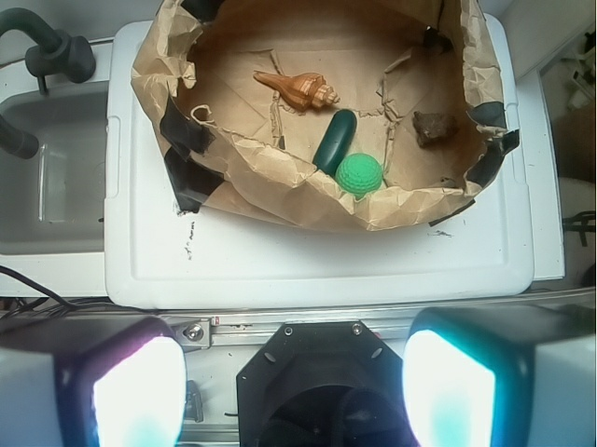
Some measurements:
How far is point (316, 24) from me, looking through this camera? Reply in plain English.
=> I'd estimate 0.286 m.
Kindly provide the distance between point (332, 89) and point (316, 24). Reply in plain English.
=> The distance is about 0.071 m.
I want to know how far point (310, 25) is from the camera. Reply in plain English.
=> Looks like 0.287 m.
